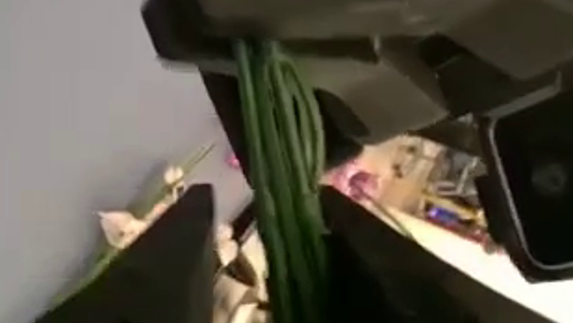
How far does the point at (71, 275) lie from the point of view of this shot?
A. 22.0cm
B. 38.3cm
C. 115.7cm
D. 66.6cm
B
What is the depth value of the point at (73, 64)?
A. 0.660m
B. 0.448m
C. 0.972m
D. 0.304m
D
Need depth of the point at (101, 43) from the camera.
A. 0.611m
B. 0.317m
B
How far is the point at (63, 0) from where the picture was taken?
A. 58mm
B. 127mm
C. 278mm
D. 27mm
C
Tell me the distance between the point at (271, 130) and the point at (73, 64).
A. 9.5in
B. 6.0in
A
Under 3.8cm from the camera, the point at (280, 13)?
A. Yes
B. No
B
